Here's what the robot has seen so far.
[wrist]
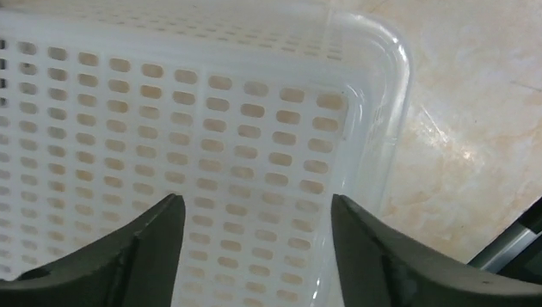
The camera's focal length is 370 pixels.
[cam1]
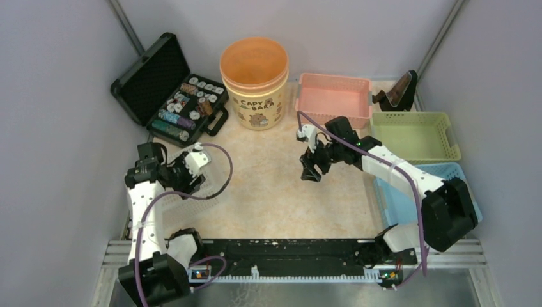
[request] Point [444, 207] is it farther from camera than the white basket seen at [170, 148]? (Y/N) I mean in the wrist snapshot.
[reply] Y.
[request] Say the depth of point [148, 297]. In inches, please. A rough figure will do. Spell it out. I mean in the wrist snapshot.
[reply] Five inches.
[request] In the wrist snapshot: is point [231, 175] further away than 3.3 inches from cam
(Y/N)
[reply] Y.
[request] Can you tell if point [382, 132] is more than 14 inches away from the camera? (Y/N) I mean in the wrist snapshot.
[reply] N.
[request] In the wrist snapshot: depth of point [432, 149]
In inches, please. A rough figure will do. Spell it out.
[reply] Ten inches.
